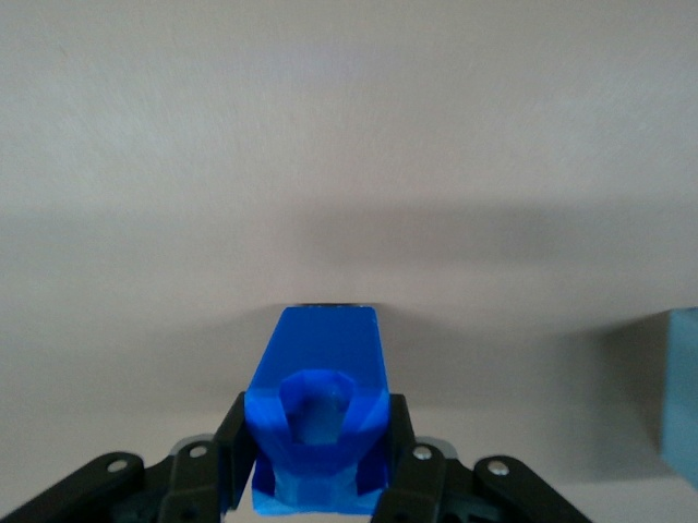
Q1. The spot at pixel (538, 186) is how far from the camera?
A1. About 20.8 centimetres from the camera.

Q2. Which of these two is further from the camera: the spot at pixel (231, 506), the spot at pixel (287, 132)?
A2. The spot at pixel (287, 132) is farther.

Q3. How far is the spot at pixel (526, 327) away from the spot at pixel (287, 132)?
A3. It's about 15.9 centimetres.

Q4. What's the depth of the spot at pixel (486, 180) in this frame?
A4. The camera is 20.8 centimetres from the spot at pixel (486, 180).

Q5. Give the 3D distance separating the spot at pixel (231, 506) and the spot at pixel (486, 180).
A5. Around 17.4 centimetres, point to point.

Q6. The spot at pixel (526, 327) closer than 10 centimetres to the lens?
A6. no

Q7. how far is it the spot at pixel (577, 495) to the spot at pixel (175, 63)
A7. About 32.0 centimetres.

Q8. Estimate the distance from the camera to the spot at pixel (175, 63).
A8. Roughly 19.6 centimetres.

